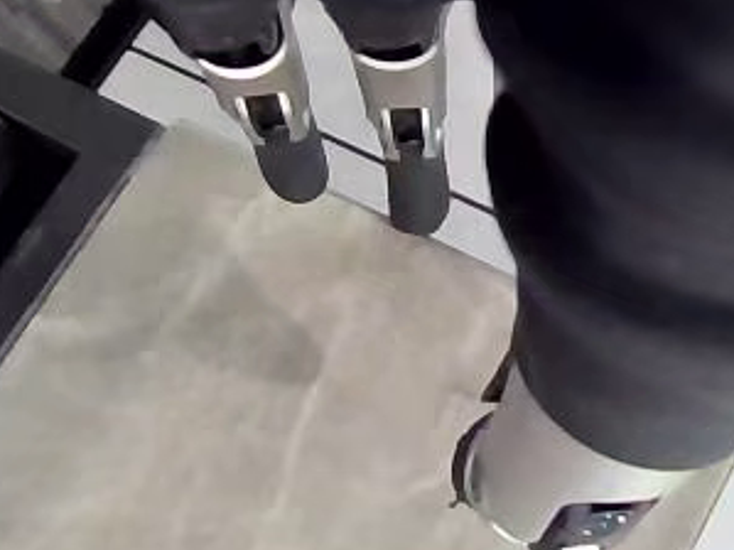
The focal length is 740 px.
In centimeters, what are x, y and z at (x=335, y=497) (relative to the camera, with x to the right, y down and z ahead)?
(-0.6, 4.2, 14.0)

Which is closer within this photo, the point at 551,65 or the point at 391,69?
the point at 551,65

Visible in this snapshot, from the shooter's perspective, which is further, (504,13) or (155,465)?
(155,465)

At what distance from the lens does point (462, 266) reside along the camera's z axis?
0.486ft

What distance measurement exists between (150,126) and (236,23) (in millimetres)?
64

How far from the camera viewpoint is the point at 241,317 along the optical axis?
0.523ft

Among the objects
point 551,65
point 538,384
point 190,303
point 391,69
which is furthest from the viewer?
point 190,303

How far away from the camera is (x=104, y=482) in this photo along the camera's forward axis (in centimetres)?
15.6

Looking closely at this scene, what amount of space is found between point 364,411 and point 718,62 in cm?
10.6

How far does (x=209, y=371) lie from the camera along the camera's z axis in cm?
15.7

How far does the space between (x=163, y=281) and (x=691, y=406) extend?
0.122 m

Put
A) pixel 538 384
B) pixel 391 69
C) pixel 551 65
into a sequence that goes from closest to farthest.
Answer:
1. pixel 551 65
2. pixel 538 384
3. pixel 391 69

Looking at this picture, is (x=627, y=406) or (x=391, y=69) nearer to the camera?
(x=627, y=406)

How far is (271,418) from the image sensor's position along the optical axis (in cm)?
15.0

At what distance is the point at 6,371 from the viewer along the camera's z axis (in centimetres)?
17.2

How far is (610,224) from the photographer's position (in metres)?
0.062

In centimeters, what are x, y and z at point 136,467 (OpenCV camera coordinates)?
(-4.5, 3.8, 15.5)

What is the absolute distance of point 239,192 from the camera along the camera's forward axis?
0.170 meters

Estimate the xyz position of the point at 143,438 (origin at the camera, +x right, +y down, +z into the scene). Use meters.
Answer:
(-0.044, 0.033, 0.157)

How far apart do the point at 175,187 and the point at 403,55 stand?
6.9cm

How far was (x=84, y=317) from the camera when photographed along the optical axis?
17.1 centimetres

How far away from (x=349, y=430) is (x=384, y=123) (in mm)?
59
